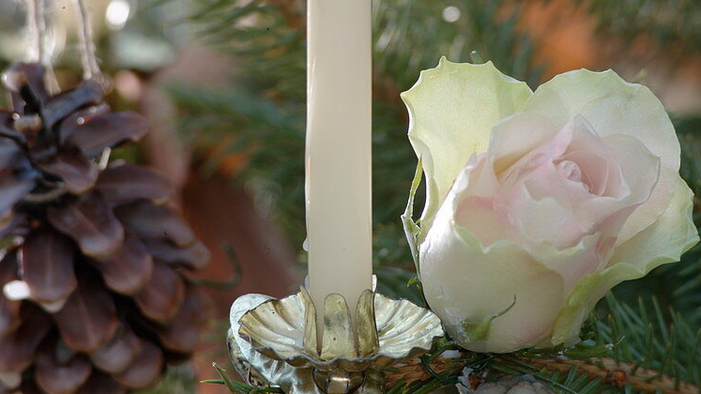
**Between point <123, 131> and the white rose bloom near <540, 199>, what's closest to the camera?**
white rose bloom near <540, 199>

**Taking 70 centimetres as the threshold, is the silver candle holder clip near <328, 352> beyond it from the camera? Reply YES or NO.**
NO

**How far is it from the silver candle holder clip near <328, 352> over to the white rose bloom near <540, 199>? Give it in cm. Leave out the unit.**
4.9

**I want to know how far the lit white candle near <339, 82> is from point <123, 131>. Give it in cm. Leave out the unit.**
7.6

